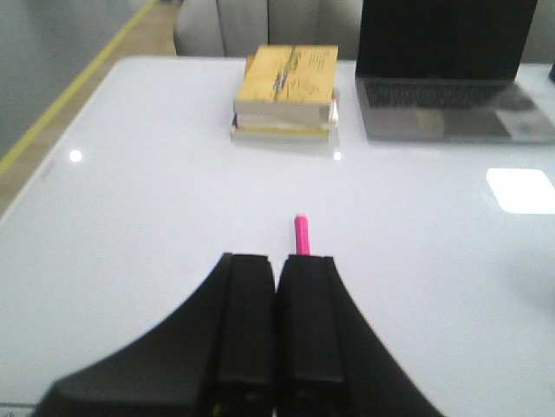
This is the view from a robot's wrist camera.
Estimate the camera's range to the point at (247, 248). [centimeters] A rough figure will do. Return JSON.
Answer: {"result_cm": 49}
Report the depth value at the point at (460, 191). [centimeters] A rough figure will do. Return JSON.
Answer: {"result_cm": 57}
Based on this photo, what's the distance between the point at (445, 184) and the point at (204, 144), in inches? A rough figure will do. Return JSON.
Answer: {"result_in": 14}
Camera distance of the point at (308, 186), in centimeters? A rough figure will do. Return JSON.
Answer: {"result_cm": 57}
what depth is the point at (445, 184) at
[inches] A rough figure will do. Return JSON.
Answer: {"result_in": 23}
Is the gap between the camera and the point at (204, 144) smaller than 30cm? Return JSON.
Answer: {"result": false}
